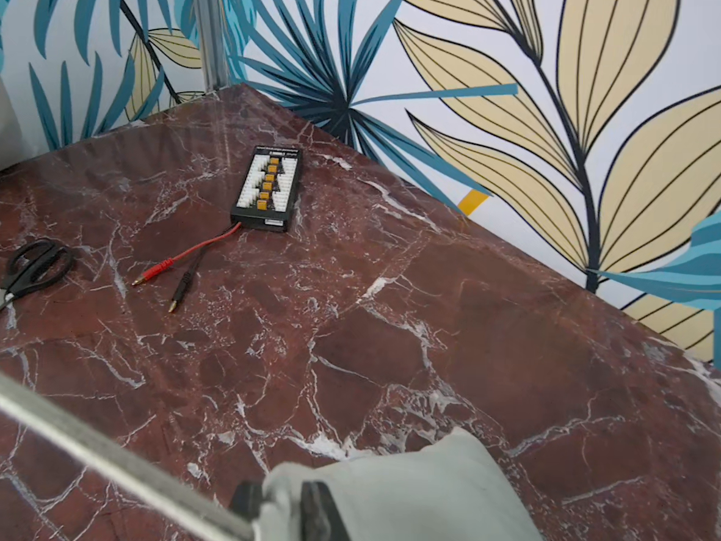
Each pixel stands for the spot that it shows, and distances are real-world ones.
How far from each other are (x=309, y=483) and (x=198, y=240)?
401mm

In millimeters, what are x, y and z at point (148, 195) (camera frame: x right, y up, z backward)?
(-272, 90, -484)

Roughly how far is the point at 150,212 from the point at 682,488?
539 mm

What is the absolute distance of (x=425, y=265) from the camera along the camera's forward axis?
46.4cm

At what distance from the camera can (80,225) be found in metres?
0.434

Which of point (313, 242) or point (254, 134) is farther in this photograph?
point (254, 134)

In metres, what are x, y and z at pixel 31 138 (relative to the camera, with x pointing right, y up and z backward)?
(-0.507, 0.191, -0.549)

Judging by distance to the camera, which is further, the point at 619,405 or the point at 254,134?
the point at 254,134

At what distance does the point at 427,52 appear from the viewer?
47.4 centimetres

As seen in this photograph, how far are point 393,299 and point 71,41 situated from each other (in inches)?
22.75

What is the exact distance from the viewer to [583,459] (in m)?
0.350

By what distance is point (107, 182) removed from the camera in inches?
19.34

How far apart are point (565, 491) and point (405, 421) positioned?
4.56 inches

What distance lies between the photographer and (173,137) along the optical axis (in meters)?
0.575

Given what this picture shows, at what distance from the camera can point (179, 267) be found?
413 millimetres

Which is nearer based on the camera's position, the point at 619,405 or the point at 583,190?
the point at 619,405

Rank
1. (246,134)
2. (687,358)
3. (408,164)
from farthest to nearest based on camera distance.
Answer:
(246,134), (408,164), (687,358)

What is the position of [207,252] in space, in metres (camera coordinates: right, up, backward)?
(-0.170, 0.019, -0.433)

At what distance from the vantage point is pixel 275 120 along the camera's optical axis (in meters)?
0.636

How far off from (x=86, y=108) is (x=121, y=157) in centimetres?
15.6

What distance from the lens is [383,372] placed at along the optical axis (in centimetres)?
37.1

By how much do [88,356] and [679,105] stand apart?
52.4cm

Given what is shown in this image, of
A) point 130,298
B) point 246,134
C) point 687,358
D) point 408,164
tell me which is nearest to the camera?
point 130,298
